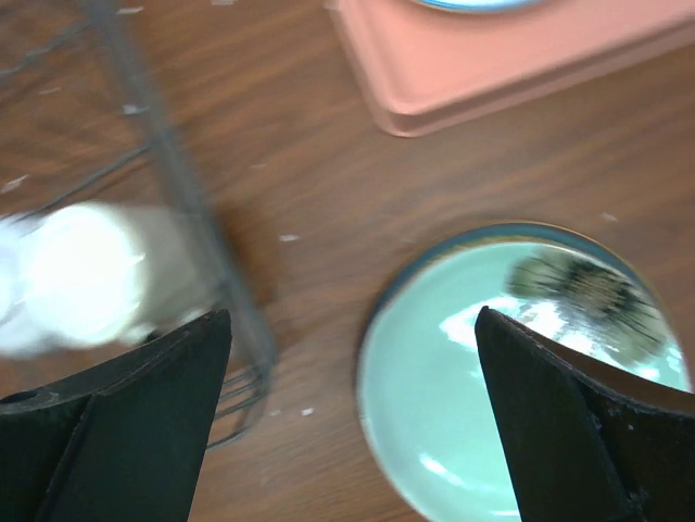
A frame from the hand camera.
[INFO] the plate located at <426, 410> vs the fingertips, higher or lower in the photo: Lower
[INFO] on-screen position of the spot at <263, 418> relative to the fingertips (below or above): Below
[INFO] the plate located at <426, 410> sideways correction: Right 4.9 cm
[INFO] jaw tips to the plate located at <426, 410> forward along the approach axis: 2.9 cm
